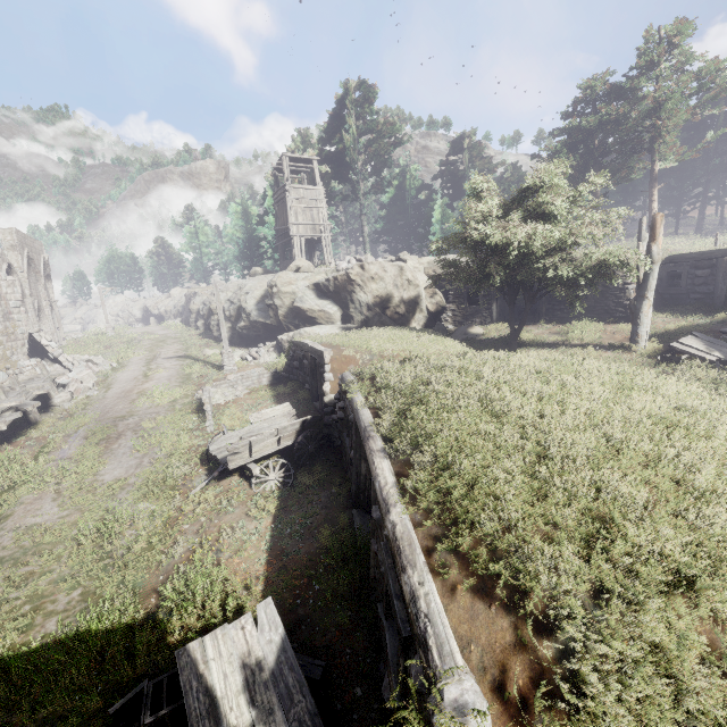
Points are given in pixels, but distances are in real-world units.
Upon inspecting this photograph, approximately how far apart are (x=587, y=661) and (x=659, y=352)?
13650 millimetres

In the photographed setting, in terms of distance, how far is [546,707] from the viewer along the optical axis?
2791 mm

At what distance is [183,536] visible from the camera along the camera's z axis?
8.45 m

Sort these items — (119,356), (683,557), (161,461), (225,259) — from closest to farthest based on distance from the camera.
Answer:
(683,557) < (161,461) < (119,356) < (225,259)

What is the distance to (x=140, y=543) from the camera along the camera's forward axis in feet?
26.5

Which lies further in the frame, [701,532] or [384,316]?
[384,316]

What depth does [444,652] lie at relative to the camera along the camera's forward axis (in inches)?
118

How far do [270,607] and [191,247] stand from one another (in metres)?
57.8

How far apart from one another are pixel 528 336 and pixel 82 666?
57.8 feet

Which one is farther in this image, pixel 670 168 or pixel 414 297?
pixel 670 168

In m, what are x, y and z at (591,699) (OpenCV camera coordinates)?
(1.75, 2.58, 2.79)

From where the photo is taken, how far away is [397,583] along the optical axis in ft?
14.5

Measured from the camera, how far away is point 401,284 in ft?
70.8

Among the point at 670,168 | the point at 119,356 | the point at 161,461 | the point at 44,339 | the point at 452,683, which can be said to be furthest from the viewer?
the point at 670,168

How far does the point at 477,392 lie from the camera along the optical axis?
261 inches

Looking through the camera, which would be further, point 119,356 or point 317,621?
point 119,356

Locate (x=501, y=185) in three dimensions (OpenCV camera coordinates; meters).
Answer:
(13.59, -17.50, 35.78)

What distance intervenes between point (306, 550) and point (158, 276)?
3196 inches

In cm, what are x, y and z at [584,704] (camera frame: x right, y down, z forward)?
(165, 255, 271)

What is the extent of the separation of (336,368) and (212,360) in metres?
13.3

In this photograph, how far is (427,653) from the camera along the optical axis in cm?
305

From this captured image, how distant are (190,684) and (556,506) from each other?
540 cm

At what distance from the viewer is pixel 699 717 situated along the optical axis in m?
2.68
